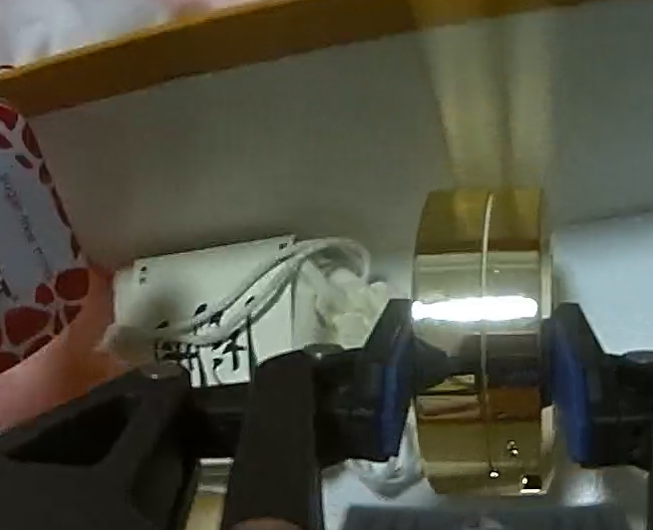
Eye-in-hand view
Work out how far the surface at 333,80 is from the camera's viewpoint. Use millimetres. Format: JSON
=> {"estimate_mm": 164}
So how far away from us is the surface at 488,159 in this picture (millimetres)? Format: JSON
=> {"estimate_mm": 185}
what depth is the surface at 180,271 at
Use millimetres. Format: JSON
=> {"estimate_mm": 231}
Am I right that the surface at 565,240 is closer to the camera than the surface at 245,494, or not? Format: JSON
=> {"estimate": false}
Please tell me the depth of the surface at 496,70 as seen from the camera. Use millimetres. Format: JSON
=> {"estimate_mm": 158}
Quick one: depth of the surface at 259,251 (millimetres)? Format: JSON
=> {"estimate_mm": 223}
